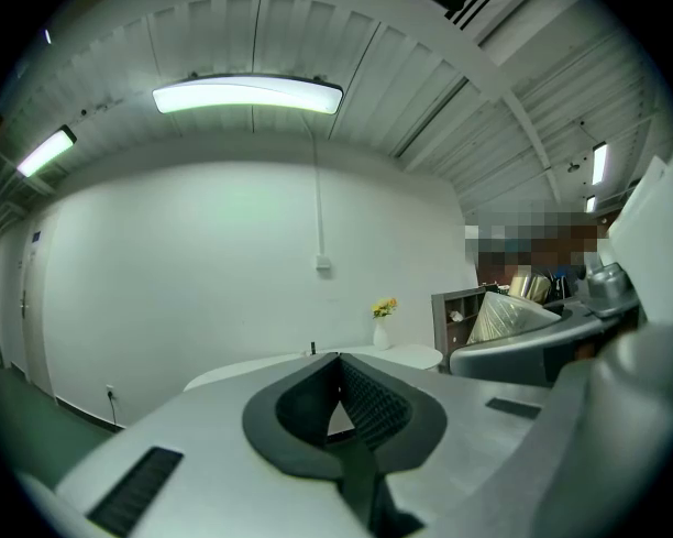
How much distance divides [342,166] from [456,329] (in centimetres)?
187.7

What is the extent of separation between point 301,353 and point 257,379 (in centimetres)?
98.7

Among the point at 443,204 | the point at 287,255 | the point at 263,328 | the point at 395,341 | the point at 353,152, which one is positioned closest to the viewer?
the point at 263,328

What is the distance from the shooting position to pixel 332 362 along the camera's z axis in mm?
96

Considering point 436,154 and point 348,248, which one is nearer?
point 348,248

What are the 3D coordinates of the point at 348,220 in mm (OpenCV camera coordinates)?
(89, -378, 1263)

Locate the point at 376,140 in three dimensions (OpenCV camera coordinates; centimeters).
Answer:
(41.6, -136.1, 147.8)

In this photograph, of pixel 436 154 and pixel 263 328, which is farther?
pixel 436 154

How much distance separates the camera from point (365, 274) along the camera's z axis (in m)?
1.211

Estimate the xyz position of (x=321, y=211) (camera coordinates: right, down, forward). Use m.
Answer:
(-0.111, -0.429, 1.205)

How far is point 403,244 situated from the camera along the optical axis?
4.585 feet

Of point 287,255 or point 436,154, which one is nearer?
point 287,255

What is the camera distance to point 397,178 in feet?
5.210

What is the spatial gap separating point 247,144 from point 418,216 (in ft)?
5.646

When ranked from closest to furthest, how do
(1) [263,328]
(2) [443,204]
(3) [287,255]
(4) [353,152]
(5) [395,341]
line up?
1. (1) [263,328]
2. (3) [287,255]
3. (5) [395,341]
4. (4) [353,152]
5. (2) [443,204]

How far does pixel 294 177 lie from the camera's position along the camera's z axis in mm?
1194

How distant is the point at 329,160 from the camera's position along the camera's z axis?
4.413 feet

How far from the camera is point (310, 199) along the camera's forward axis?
1.198m

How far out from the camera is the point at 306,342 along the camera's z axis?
3.201ft

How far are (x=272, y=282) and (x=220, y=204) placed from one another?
0.665m

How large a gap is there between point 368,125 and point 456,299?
1.868 metres

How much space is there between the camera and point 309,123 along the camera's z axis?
122.3 centimetres

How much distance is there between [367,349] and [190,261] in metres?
1.243
